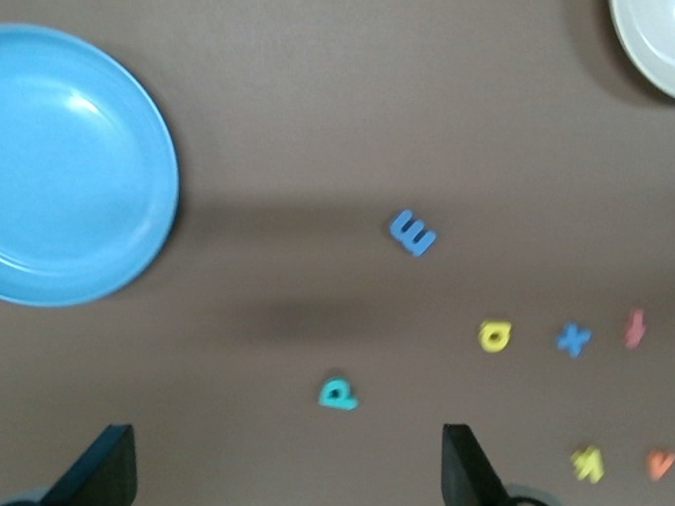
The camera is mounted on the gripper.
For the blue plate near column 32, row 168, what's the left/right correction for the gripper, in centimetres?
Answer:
Approximately 20.4 centimetres left.
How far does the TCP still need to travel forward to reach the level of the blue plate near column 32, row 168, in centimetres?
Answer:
Looks like 22.6 centimetres.
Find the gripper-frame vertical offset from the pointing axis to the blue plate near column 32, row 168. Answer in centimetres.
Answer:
Move 9.4 centimetres up.
